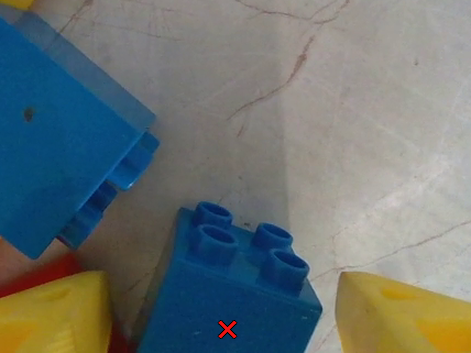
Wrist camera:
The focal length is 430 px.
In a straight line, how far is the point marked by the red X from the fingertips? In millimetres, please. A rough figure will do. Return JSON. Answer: {"estimate_mm": 12}
